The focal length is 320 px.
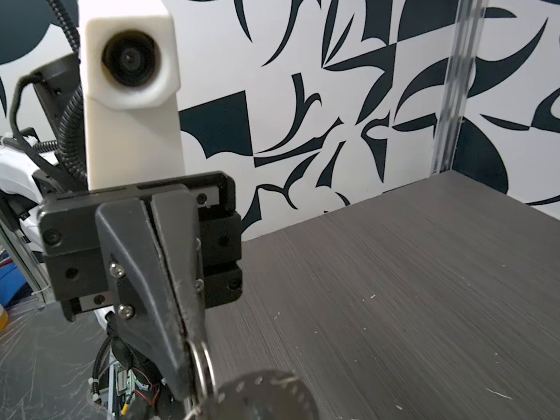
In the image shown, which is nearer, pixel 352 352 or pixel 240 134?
pixel 352 352

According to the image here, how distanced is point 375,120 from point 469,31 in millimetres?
220

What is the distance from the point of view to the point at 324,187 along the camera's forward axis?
86.0 centimetres

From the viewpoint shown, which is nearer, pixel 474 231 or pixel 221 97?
pixel 221 97

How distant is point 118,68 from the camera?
4.42 inches

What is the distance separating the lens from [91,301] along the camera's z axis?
152 millimetres

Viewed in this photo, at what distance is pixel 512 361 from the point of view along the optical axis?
498mm

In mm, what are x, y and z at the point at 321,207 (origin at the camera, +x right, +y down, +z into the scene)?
(95, -3, 884)

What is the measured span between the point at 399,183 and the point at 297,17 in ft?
1.603

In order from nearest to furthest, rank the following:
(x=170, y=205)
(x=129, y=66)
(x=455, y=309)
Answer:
(x=129, y=66) → (x=170, y=205) → (x=455, y=309)

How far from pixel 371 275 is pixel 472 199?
0.308 meters

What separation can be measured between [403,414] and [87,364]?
0.482 m

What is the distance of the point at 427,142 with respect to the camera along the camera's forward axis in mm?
924

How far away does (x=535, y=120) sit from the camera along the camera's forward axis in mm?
751

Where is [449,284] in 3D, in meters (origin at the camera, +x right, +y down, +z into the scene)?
(0.267, 0.118, 0.609)

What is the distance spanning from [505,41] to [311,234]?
1.623 ft

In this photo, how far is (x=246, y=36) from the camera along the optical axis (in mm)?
622

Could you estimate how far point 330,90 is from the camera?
749mm

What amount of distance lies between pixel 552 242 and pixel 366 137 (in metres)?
0.370

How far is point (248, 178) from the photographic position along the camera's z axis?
761 mm

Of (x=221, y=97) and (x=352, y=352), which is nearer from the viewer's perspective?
(x=352, y=352)

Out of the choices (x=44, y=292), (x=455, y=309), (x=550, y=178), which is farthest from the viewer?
(x=550, y=178)

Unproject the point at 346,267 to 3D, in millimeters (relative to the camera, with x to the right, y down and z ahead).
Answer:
(117, 105, 652)
